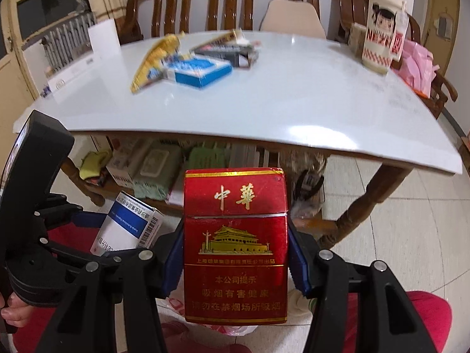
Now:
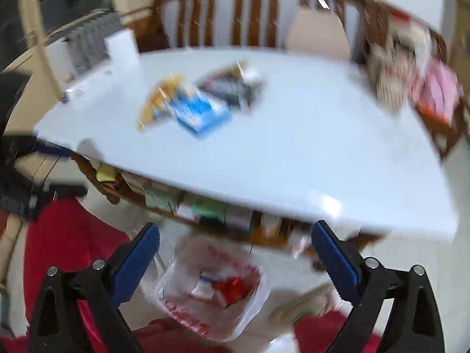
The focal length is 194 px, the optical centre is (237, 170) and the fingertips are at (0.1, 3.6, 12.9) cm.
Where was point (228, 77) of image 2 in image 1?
[223, 42]
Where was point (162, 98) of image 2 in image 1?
[159, 56]
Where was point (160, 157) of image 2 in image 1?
[160, 110]
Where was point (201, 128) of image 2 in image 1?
[204, 79]
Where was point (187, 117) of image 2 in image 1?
[188, 71]
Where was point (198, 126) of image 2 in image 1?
[201, 75]
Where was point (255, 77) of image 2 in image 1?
[248, 43]
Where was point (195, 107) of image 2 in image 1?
[195, 63]
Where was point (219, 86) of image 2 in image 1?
[215, 49]
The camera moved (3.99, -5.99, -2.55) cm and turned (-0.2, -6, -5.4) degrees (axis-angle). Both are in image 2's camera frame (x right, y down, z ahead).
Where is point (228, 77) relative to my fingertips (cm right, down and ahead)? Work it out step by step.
In image 1: (223, 42)
Lens distortion: too large to triangulate
Depth ≈ 30.9 cm
Right of the camera ≈ -1.6 cm
Down from the camera ≈ -16.2 cm
From the fingertips = (right, down, depth) − fingertips = (-1.6, -16.2, 30.9) − (0.1, 3.6, 12.9) = (-1.7, -19.8, 18.0) cm
Between the fingers? no
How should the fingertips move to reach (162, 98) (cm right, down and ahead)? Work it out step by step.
In image 1: (159, 56)
Lens distortion: too large to triangulate
Depth ≈ 24.7 cm
Right of the camera ≈ -10.8 cm
Down from the camera ≈ -10.3 cm
From the fingertips = (right, down, depth) − fingertips = (-10.8, -10.3, 24.7) − (0.1, 3.6, 12.9) = (-10.9, -13.9, 11.8) cm
Between the fingers? no
